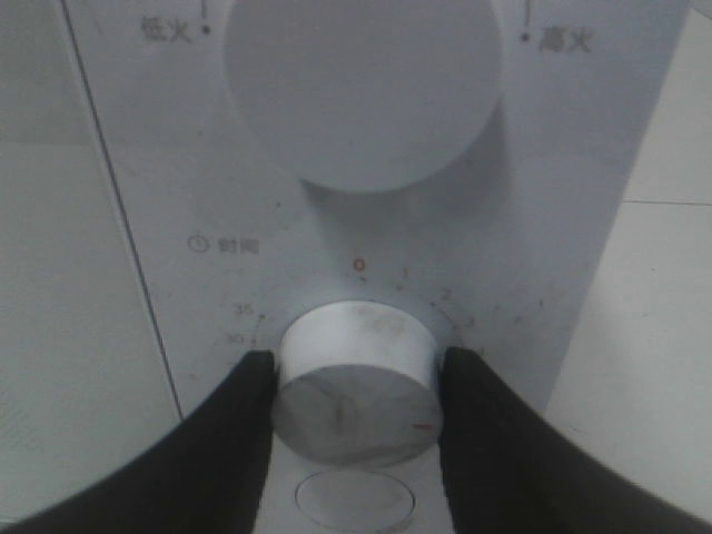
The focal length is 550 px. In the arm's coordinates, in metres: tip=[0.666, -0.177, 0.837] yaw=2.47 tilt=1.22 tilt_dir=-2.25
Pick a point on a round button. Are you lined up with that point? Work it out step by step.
Round button: pixel (353, 497)
Where the gripper would land if it went straight down: (356, 389)
Gap right in the image ≈ 0.001 m
Gap up in the image ≈ 0.005 m (as if seen from straight overhead; perspective puts the point's pixel below the landing spot)
Image right, in the arm's axes = (cos(yaw), sin(yaw)) = (cos(2.47), sin(2.47)) = (-0.783, 0.622)
Image up, in the arm's axes = (-sin(yaw), cos(yaw)) = (-0.622, -0.783)
Move = gap right × image right + gap up × image up = 0.001 × (-0.783, 0.622) + 0.005 × (-0.622, -0.783) = (-0.004, -0.003) m
New position = tip + move = (0.666, -0.177) + (-0.004, -0.003) = (0.662, -0.180) m
Distance to move = √((-0.004)² + (-0.003)²) = 0.005 m
Lined up (within 0.02 m)? 0.005 < 0.02, so yes
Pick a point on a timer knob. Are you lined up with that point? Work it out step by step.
Timer knob: pixel (353, 389)
Where the gripper would land if it went straight down: (356, 389)
Gap right in the image ≈ -0.001 m
Gap up in the image ≈ -0.006 m
Image right, in the arm's axes = (cos(yaw), sin(yaw)) = (cos(2.47), sin(2.47)) = (-0.783, 0.622)
Image up, in the arm's axes = (-sin(yaw), cos(yaw)) = (-0.622, -0.783)
Move = gap right × image right + gap up × image up = -0.001 × (-0.783, 0.622) + (-0.006) × (-0.622, -0.783) = (0.005, 0.004) m
New position = tip + move = (0.666, -0.177) + (0.005, 0.004) = (0.671, -0.173) m
Distance to move = √(0.005² + 0.004²) = 0.006 m
Lined up (within 0.02 m)? 0.006 < 0.02, so yes
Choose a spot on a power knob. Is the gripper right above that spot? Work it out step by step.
Power knob: pixel (363, 88)
Where the gripper would land if it went straight down: (356, 389)
Gap right in the image ≈ -0.002 m
Gap up in the image ≈ -0.002 m
Image right, in the arm's axes = (cos(yaw), sin(yaw)) = (cos(2.47), sin(2.47)) = (-0.783, 0.622)
Image up, in the arm's axes = (-sin(yaw), cos(yaw)) = (-0.622, -0.783)
Move = gap right × image right + gap up × image up = -0.002 × (-0.783, 0.622) + (-0.002) × (-0.622, -0.783) = (0.003, 0.000) m
New position = tip + move = (0.666, -0.177) + (0.003, 0.000) = (0.669, -0.177) m
Distance to move = √(0.003² + 0.000²) = 0.003 m
Lined up (within 0.02 m)? 0.003 < 0.02, so yes
